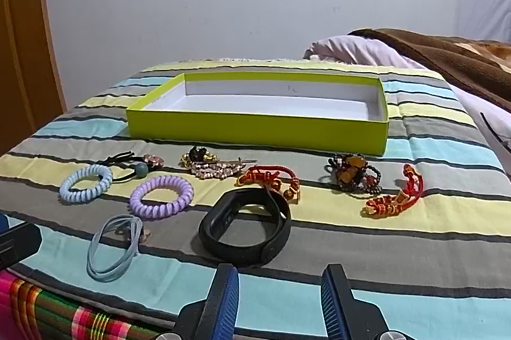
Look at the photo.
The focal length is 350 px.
Operator: Okay, so there's the black wristband seen at (221, 215). Is the lime-green tray seen at (193, 95) closer to the camera than that, or farther?
Robot: farther
Operator: The location of the jewelry seen at (161, 182): how do I move the black wristband seen at (221, 215) there, using the camera's left/right, up/down and forward/back? Give it in centimetres.
Robot: left: 6.0 cm / up: 2.3 cm / forward: 5.3 cm
Operator: Is the black wristband seen at (221, 215) too big across to fit between gripper fingers set to 10 cm?
Robot: no
Operator: The lime-green tray seen at (193, 95) is the goal: which vertical direction on screen gets the black wristband seen at (221, 215) there?
Robot: up
